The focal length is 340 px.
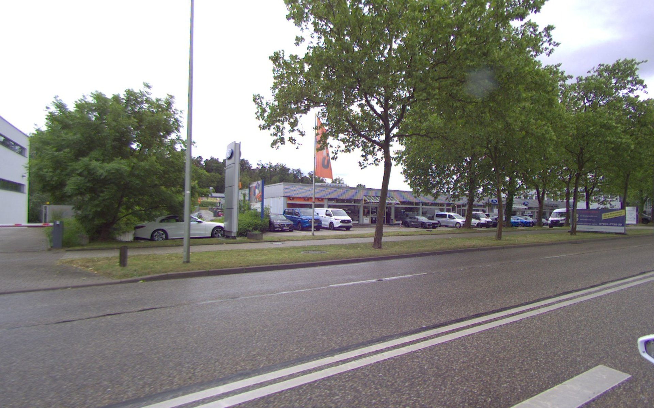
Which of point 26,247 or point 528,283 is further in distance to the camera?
point 26,247

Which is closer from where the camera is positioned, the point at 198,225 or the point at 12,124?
the point at 198,225

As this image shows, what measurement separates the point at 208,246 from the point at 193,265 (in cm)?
418

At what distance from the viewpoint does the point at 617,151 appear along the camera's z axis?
860 inches

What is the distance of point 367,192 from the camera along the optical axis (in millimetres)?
39924

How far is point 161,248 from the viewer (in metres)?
12.7

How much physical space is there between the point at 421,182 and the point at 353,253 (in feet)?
61.8

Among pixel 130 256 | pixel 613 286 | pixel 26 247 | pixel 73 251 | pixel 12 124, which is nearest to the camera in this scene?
pixel 613 286

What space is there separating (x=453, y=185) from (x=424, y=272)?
2334cm

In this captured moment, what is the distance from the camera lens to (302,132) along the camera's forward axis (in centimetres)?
1672

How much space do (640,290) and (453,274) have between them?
3.41 metres

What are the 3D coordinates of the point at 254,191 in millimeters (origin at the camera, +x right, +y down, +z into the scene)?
(-6474, -1249, 29063)

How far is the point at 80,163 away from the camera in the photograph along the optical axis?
12.3m

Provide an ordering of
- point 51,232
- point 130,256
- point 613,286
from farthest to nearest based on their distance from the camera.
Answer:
point 51,232 > point 130,256 > point 613,286

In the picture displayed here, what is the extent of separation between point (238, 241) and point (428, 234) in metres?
11.4

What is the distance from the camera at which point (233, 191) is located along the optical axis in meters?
16.4

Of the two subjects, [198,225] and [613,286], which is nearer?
[613,286]

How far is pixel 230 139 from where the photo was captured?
54.2 ft

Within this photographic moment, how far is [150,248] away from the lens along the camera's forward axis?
12.6 metres

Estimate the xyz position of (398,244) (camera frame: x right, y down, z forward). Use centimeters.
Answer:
(309, 167, 1516)

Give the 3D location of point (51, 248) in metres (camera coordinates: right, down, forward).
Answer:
(-10.19, 1.49, 12.28)

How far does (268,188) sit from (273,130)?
768 inches

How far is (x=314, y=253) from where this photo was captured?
38.0ft
